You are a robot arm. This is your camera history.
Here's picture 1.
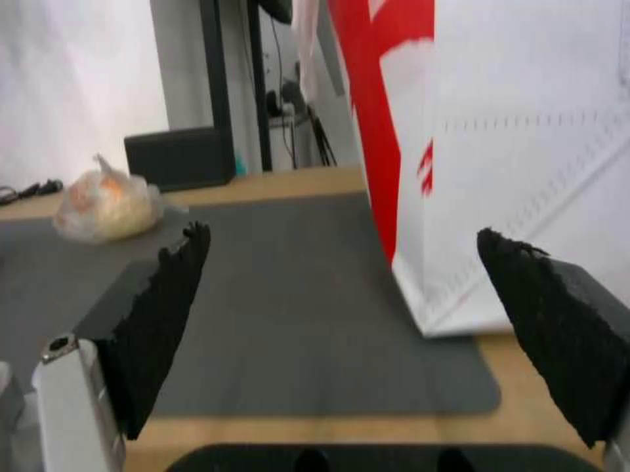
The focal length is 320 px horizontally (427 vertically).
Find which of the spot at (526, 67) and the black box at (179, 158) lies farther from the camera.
the black box at (179, 158)
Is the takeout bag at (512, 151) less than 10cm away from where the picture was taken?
no
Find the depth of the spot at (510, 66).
15.9cm
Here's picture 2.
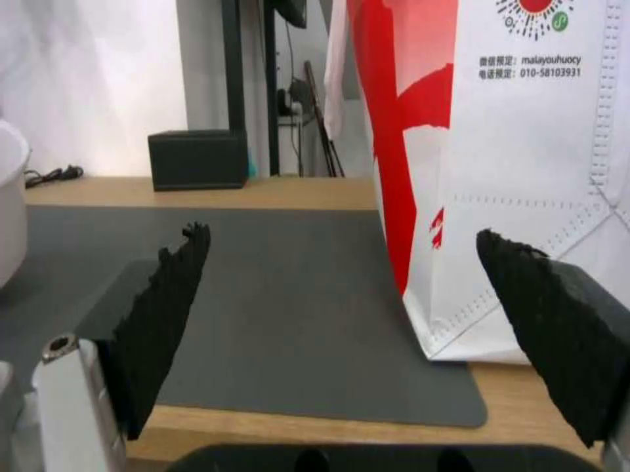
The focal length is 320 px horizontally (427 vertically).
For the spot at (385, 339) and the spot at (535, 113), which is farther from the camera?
the spot at (385, 339)
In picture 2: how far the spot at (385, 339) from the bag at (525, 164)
16.4cm
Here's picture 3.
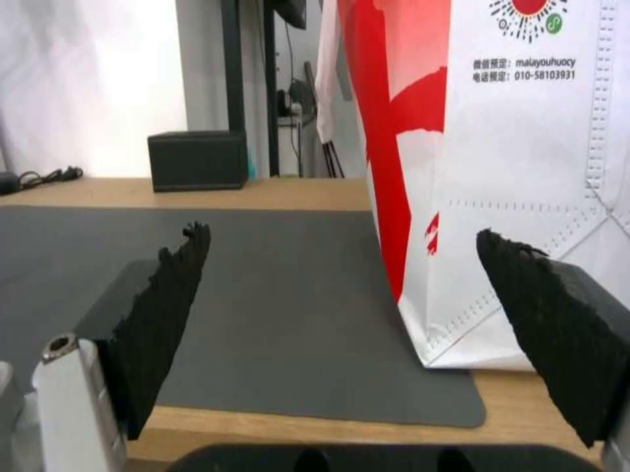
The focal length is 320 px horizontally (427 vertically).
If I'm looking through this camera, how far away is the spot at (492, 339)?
22.4cm
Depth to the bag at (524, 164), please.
19.8cm
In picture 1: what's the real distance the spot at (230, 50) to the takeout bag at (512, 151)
122.0cm
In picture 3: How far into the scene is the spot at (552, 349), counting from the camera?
8.7cm
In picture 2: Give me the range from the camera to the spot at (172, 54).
80.7cm
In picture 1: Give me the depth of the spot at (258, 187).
67.9cm
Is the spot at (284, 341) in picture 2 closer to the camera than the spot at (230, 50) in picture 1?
yes
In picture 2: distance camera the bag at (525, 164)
20.1cm
